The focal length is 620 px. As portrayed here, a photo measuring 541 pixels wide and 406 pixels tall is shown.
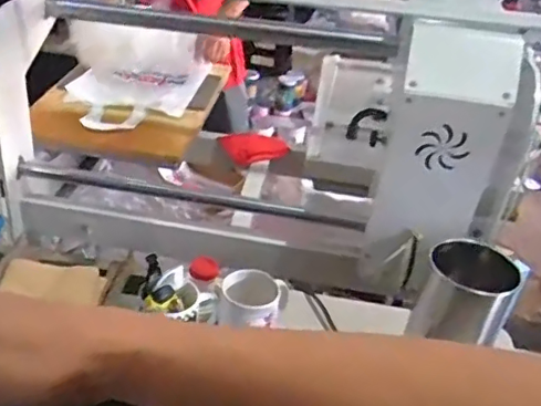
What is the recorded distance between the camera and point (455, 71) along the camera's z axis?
3.345 feet

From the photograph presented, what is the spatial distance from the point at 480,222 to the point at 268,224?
0.390m

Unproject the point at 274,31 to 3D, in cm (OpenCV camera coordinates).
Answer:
(0.6, -35.0, 130.8)

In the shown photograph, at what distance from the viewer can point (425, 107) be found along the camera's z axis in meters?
0.966

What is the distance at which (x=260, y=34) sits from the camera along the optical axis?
1.352 meters

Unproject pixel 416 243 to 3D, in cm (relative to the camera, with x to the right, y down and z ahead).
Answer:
(24.8, 7.2, 109.9)

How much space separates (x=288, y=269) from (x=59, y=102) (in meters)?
0.678

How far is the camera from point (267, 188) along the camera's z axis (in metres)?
1.486

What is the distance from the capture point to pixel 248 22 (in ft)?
4.257

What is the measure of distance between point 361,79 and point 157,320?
1320mm

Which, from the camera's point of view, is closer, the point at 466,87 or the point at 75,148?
the point at 466,87

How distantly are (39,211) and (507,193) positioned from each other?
2.881ft

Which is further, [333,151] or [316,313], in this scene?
[333,151]

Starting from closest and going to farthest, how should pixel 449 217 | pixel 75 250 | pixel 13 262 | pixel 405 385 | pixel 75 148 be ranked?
pixel 405 385 → pixel 13 262 → pixel 449 217 → pixel 75 250 → pixel 75 148

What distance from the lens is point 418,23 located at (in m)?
1.048

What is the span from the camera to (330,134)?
139.8cm

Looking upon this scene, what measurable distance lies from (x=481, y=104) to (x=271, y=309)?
433 mm

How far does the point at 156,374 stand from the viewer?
0.277 m

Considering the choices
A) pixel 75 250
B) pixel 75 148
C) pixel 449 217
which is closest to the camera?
pixel 449 217

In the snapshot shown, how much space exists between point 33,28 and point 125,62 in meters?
0.364

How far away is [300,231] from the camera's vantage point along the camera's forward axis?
1256 mm

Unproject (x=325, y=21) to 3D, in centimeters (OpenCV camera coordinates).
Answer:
(10.2, -34.5, 123.1)
